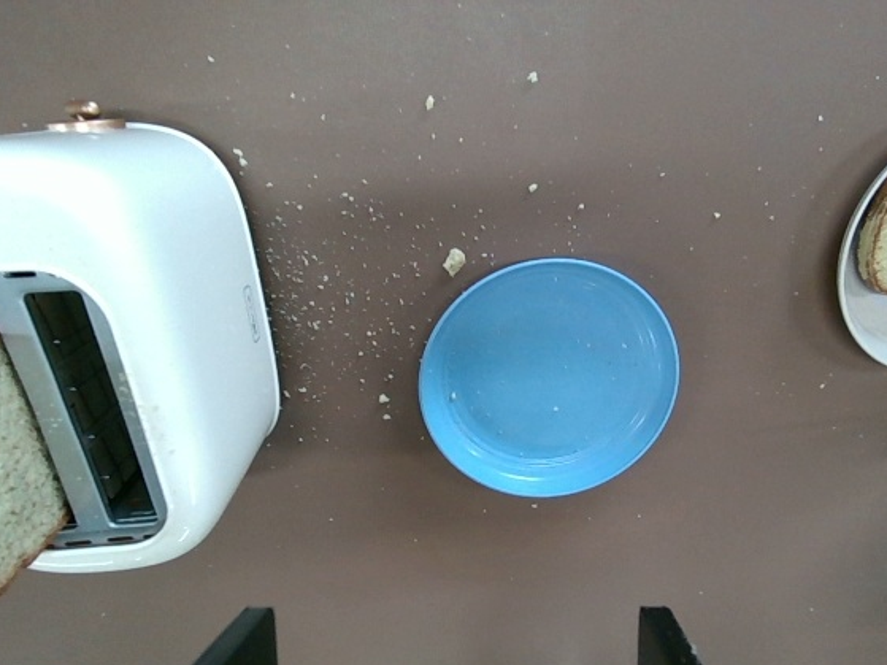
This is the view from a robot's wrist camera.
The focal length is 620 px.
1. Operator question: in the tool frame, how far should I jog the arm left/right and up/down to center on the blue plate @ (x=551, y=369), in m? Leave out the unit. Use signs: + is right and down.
(0.050, -0.049)
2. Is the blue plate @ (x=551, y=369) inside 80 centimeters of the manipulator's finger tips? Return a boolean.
true
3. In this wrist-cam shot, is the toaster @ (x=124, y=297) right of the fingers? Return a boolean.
false
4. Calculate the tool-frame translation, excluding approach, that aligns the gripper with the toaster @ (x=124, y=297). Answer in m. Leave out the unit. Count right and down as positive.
(-0.159, -0.093)
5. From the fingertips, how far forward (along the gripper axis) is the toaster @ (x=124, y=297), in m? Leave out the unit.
0.119
